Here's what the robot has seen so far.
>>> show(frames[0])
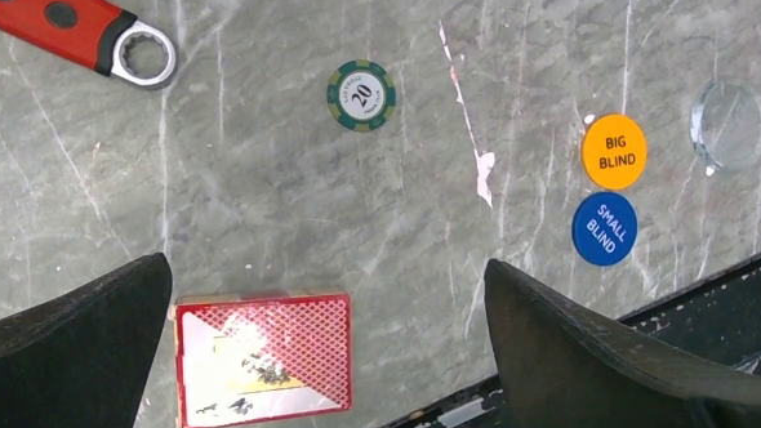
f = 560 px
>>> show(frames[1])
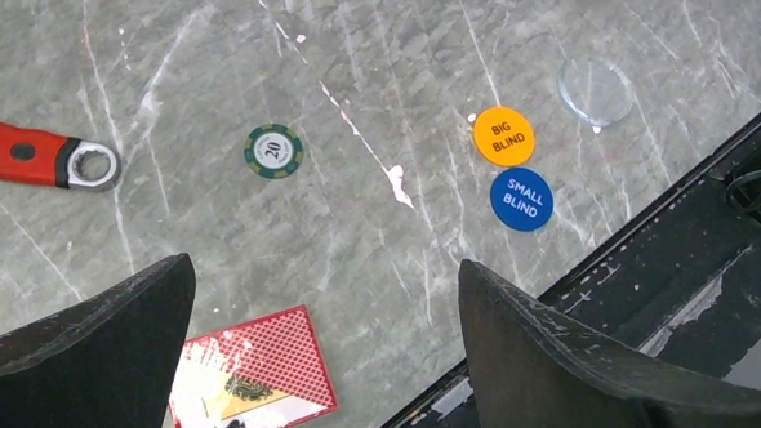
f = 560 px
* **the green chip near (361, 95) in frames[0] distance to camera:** 316 mm.
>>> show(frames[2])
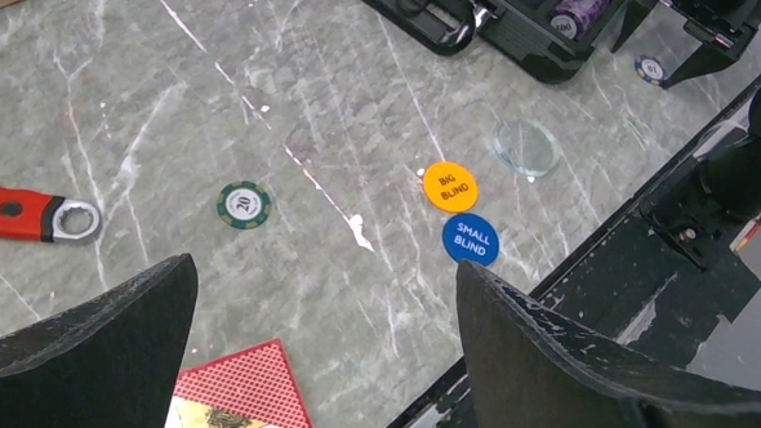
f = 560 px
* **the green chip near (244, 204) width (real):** 41 mm.
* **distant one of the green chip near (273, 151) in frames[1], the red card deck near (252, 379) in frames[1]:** The green chip.
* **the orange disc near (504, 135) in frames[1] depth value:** 422 mm.
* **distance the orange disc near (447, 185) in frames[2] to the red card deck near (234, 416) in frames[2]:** 253 mm.
